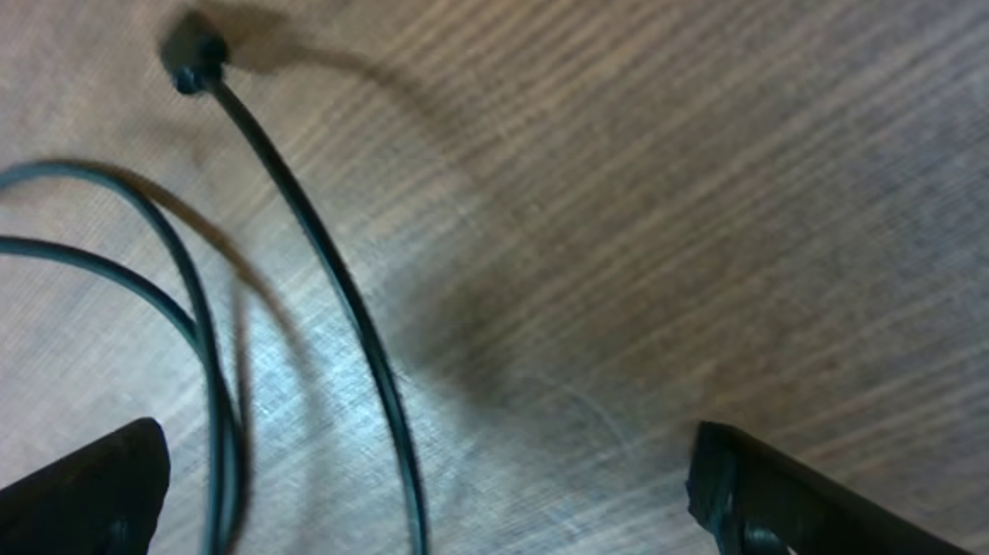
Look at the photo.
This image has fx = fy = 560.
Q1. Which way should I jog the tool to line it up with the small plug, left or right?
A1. Left

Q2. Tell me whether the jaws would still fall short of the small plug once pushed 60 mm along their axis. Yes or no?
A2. Yes

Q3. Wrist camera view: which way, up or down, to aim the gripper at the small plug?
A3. Up

